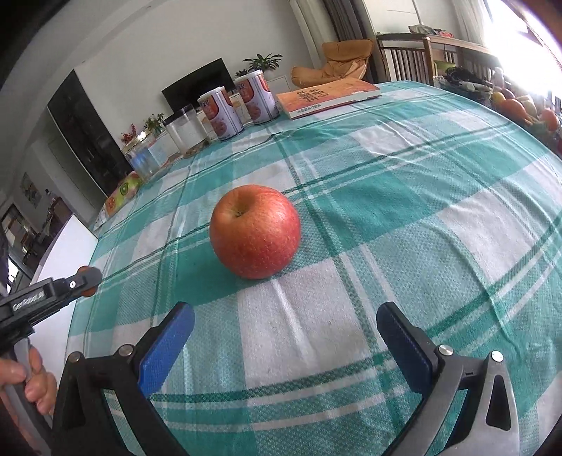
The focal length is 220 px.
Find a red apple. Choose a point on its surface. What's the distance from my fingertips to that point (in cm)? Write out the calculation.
Where the fingertips would meet: pixel (286, 300), depth: about 12.9 cm
Red apple: pixel (254, 230), depth: about 12.9 cm
Forward = object depth - fingertip depth = 12.9 - 12.9 = 0.0 cm
Right of the fingertips: about -1.9 cm
Down from the fingertips: about -4.3 cm
Distance = sqrt(forward^2 + right^2 + down^2) = sqrt(0.0^2 + (-1.9)^2 + (-4.3)^2) = 4.7 cm
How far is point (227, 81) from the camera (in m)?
2.061
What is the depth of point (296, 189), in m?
0.219
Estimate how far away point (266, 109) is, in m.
0.400
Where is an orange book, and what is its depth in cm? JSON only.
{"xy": [303, 102], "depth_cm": 37.1}
